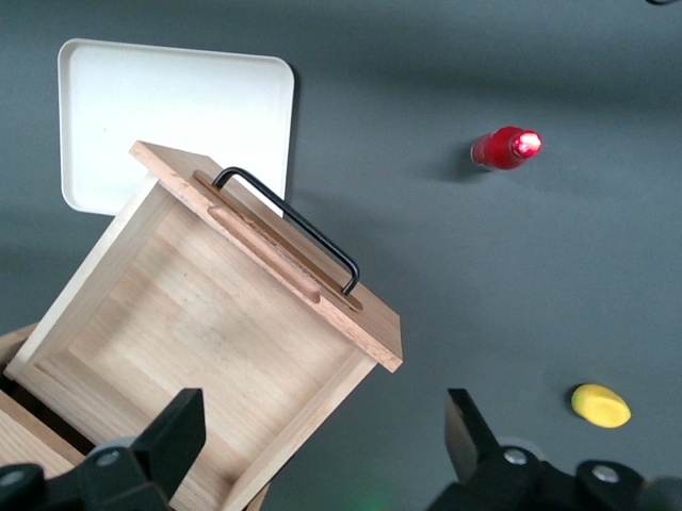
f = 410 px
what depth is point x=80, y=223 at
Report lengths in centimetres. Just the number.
70.0
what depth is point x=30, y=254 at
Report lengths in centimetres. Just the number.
72.2
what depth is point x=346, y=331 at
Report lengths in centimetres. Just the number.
36.2
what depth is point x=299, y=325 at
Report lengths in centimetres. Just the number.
46.8
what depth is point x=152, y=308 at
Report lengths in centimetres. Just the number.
48.1
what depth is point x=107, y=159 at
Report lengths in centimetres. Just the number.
67.2
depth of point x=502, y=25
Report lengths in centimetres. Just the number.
57.4
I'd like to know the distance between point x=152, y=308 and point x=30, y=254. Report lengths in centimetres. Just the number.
41.7
